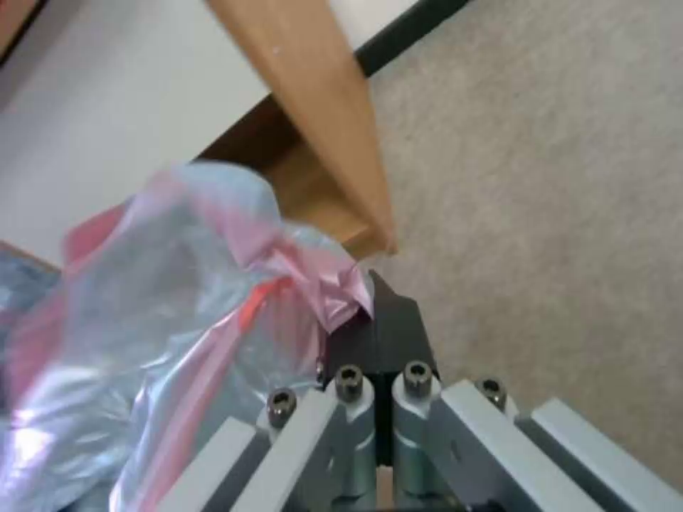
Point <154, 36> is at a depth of 11.8 inches.
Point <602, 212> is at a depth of 16.8 inches.
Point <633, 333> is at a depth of 14.5 inches.
